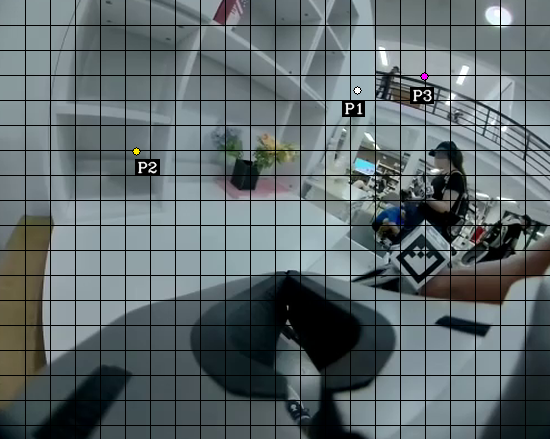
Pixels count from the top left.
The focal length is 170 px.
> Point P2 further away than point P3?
No.
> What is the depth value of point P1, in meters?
1.34 m.
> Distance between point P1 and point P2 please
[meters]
Around 1.97 m, point to point.
